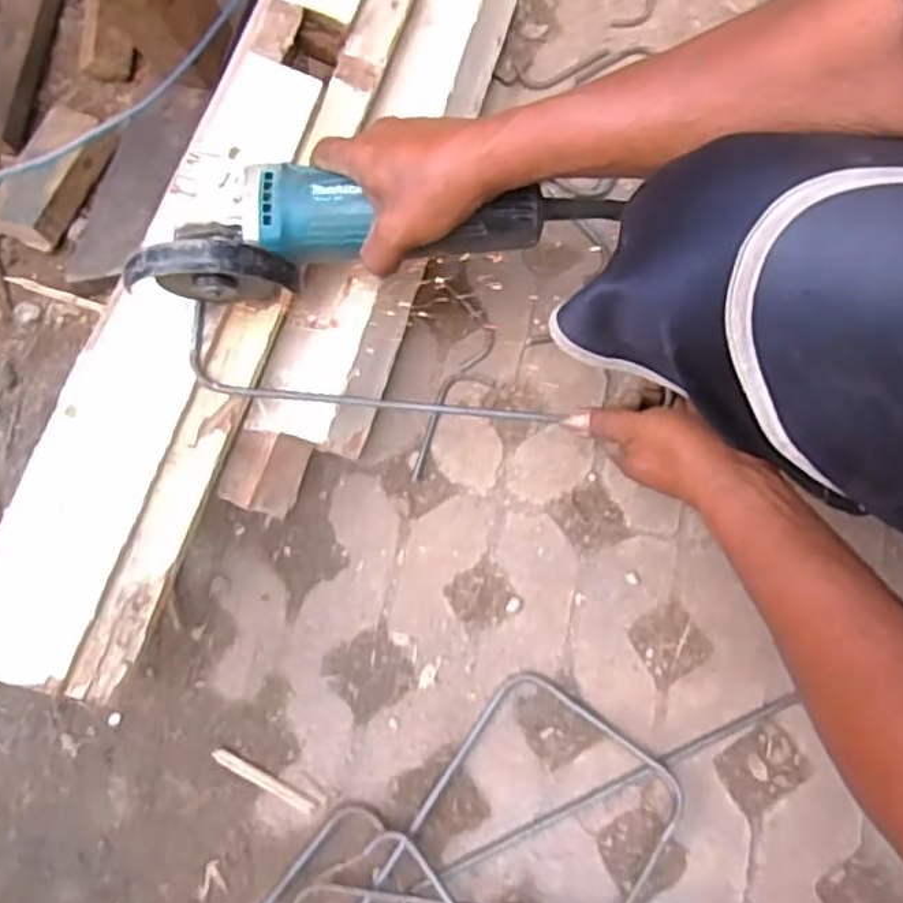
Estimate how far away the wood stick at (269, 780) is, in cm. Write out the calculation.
Endpoints: (212, 752), (315, 811)
Actual size ≈ 9.2 cm
Size in the image = √((315 - 212)² + (811 - 752)²) = 119 px
Focal length ≈ 810 px
Distance = focal length × actual size / size in the image = 810 × 9.2 / 119 = 62.6 cm
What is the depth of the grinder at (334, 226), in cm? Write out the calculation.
Endpoints: (125, 285), (592, 196)
Actual size ≈ 32.7 cm
Size in the image = √((592 - 125)² + (285 - 196)²) = 475 px
Distance = focal length × actual size / size in the image = 810 × 32.7 / 475 = 55.8 cm
